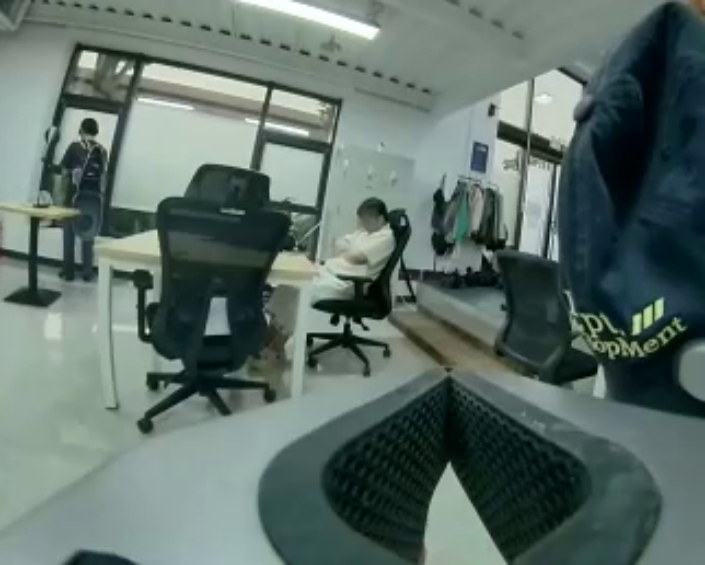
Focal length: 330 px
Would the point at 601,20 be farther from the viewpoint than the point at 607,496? Yes.
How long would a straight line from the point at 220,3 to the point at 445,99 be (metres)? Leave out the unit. 2.80
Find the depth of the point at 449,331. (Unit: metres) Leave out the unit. 2.96
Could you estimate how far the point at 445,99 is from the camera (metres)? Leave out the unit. 3.59
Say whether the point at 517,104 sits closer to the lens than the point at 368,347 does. No.
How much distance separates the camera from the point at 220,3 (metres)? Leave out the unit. 2.55
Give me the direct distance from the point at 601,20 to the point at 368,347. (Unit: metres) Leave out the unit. 3.30
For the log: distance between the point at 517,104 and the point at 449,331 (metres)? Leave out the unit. 3.57
